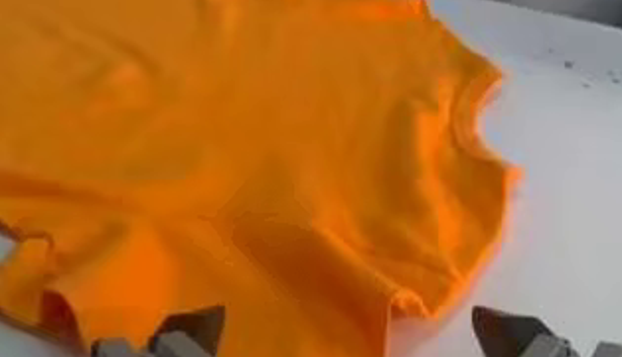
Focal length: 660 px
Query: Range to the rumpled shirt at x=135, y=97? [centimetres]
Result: 40.6 centimeters
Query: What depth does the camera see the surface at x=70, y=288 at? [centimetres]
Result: 25.5 centimeters
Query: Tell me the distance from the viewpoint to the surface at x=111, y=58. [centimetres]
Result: 44.7 centimeters
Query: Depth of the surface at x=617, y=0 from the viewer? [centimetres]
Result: 184.0 centimeters
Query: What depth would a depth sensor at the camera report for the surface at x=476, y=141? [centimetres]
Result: 42.2 centimeters
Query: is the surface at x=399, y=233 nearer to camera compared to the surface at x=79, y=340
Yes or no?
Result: No
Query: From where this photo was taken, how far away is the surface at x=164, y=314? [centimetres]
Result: 27.8 centimeters
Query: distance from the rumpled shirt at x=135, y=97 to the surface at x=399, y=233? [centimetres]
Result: 18.9 centimeters
